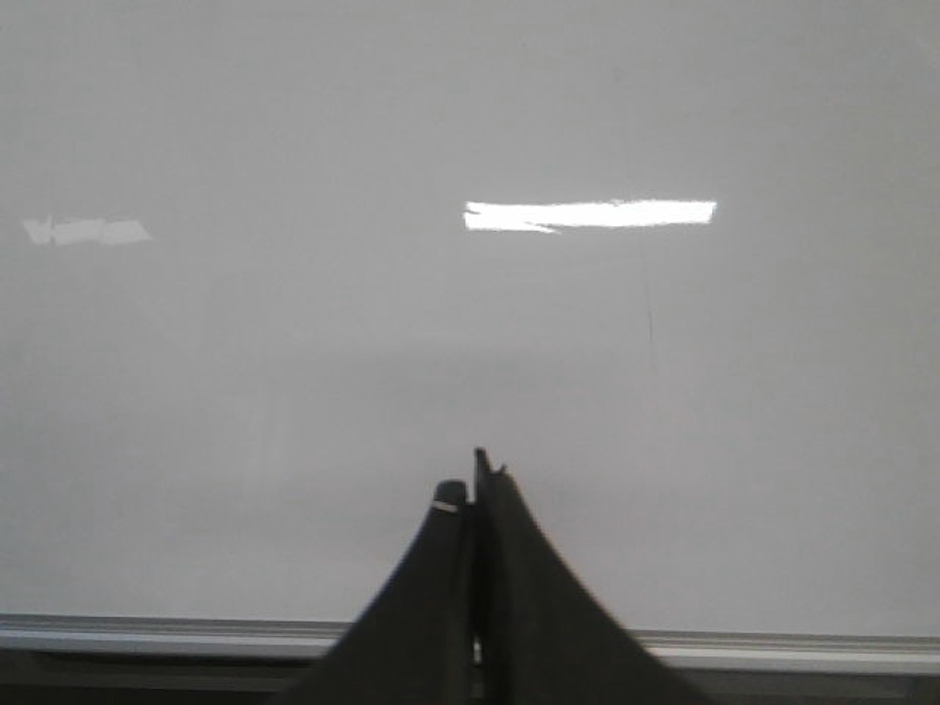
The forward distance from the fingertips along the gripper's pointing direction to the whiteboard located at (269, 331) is 0.241 m.
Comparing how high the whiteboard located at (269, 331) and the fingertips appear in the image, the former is higher.
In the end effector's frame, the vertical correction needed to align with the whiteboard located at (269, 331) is 0.054 m down.
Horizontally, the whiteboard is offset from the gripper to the left.
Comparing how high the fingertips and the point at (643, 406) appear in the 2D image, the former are lower.
